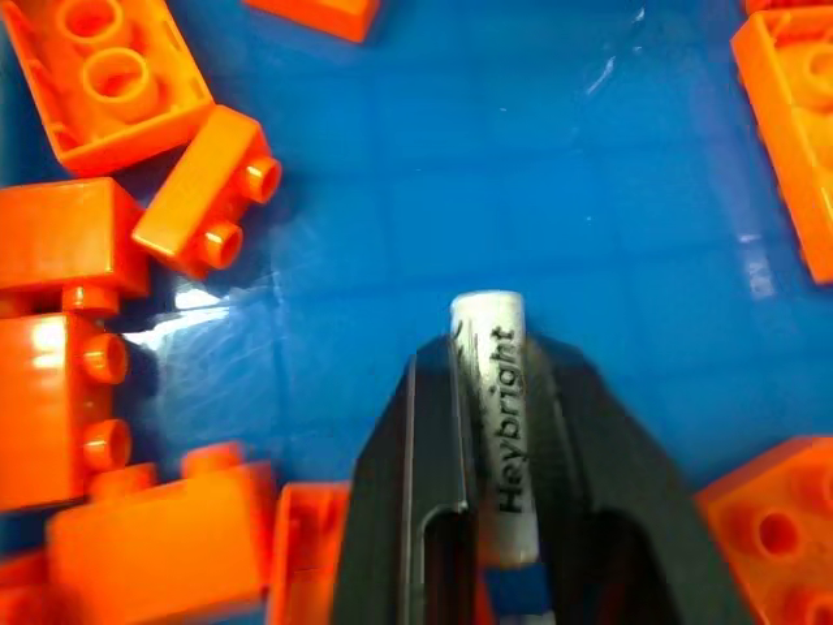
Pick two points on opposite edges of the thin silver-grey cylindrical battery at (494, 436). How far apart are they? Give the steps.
Real span ~ 4.7 cm
Edges: (486, 291), (503, 567)
Span in pixels = sqrt((503 - 486)**2 + (567 - 291)**2) = 277 px
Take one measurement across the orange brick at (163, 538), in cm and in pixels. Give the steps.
Real span ~ 3.4 cm
Edges: (50, 554), (270, 524)
Span in pixels = sqrt((270 - 50)**2 + (554 - 524)**2) = 222 px
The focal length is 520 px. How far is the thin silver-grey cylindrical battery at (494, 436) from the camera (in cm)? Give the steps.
Depth = focal length * real span / span in pixels = 520 * 4.7 / 277 = 8.8 cm
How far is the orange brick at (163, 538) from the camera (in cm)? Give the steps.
Depth = focal length * real span / span in pixels = 520 * 3.4 / 222 = 8.0 cm
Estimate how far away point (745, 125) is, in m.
0.127
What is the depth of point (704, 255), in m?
0.117
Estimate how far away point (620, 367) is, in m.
0.108
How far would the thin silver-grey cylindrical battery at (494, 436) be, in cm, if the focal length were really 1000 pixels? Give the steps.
Depth = focal length * real span / span in pixels = 1000 * 4.7 / 277 = 17.0 cm
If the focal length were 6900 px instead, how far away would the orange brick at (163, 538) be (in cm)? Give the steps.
Depth = focal length * real span / span in pixels = 6900 * 3.4 / 222 = 105.7 cm
